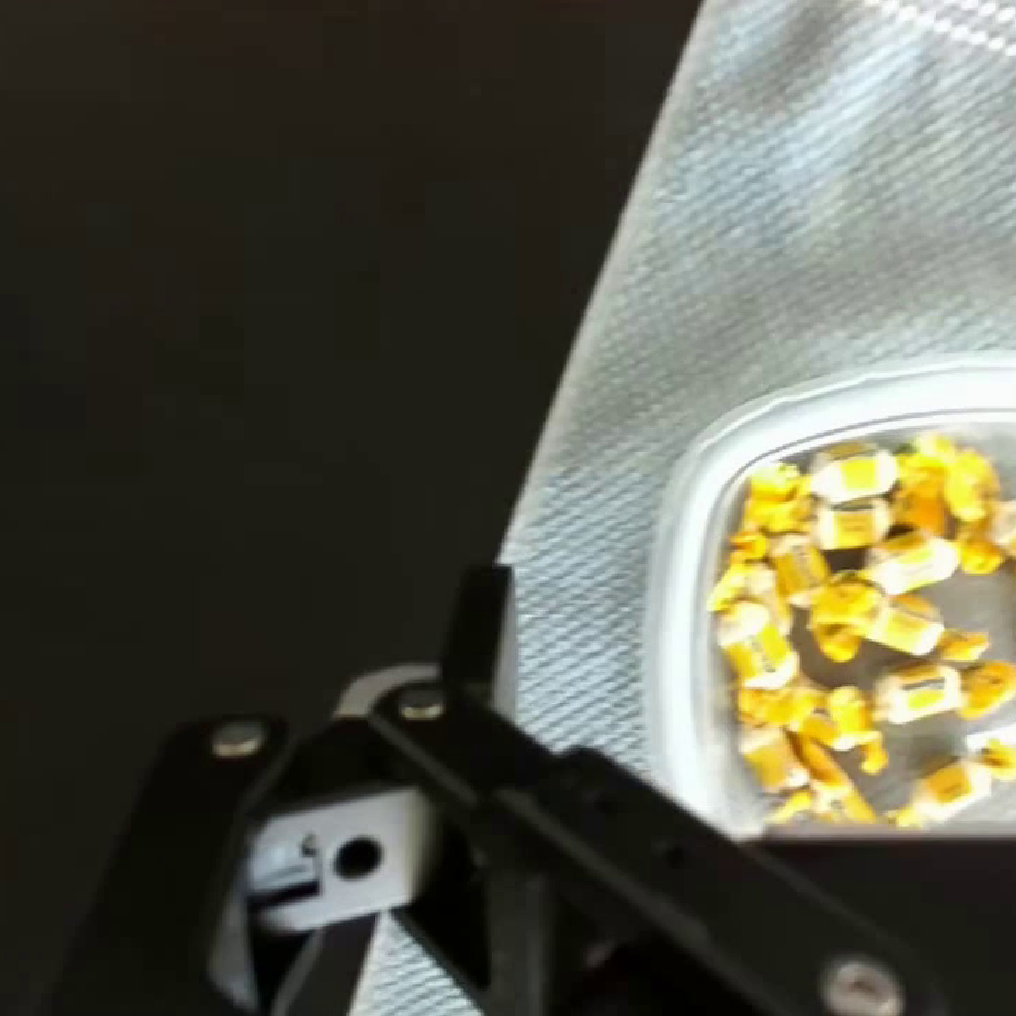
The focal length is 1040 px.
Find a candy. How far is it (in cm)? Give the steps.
Location: (909, 562)
Edge pixels: (866, 575), (954, 546)
Size in the image = √((954 − 866)² + (575 − 546)²) = 93 px
Real size ≈ 2.8 cm
Distance from the camera = focal length × real size ÷ size in the image = 1040 × 2.8 ÷ 93 = 31.3 cm
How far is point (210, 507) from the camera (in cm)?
35.5
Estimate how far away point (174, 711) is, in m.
0.364
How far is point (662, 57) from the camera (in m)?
0.324
